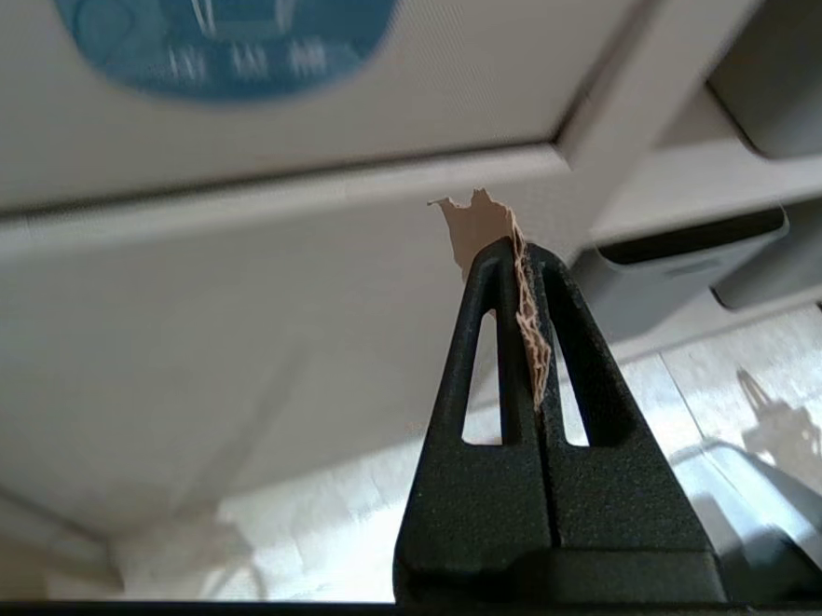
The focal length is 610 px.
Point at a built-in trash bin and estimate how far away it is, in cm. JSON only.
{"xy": [639, 277], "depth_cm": 61.3}
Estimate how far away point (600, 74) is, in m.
0.274
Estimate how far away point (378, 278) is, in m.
0.350
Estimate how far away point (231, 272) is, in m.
0.291
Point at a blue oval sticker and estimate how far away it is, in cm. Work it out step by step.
Location: (217, 22)
Opposite edges: (64, 22), (389, 22)
Size in the image = 389 − 64 = 325 px
Physical size ≈ 9.5 cm
Distance = focal length × physical size ÷ size in the image = 610 × 9.5 ÷ 325 = 17.8 cm
